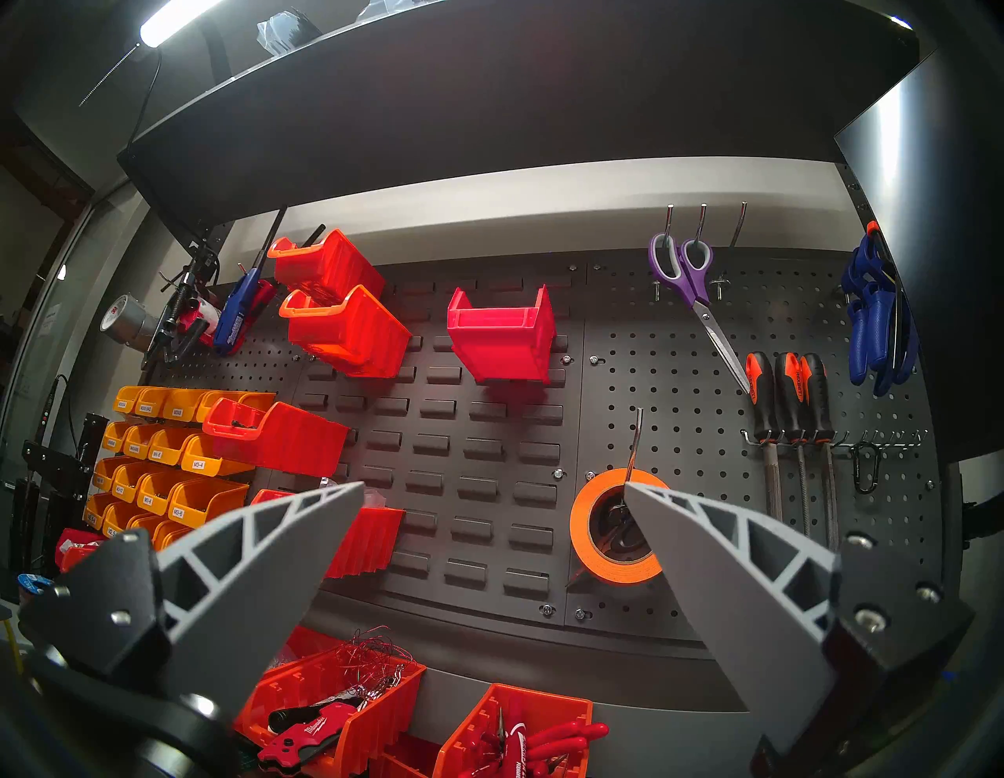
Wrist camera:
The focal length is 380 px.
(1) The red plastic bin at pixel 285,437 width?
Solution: 77 mm.
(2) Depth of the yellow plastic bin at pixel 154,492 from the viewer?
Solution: 545 mm.
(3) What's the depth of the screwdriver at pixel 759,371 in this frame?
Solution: 407 mm.
